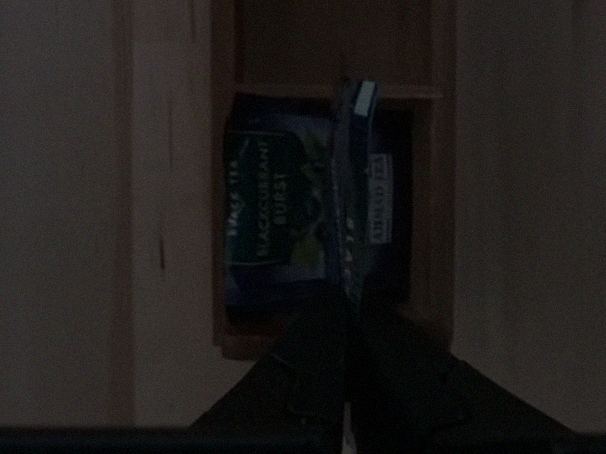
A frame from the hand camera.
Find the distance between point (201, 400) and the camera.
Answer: ~23.2 centimeters
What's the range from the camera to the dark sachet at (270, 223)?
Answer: ~17.8 centimeters
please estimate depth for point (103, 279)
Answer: ~22.9 centimeters
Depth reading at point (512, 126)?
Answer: ~22.6 centimeters
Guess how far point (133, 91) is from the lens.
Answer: ~22.5 centimeters
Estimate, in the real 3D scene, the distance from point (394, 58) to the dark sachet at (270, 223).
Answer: ~8.9 centimeters
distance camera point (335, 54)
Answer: ~21.8 centimeters
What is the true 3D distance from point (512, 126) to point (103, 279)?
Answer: ~17.7 centimeters
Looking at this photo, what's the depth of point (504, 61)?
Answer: ~22.5 centimeters
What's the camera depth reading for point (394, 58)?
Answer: ~21.8 centimeters
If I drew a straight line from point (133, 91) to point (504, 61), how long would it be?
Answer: ~14.9 centimeters
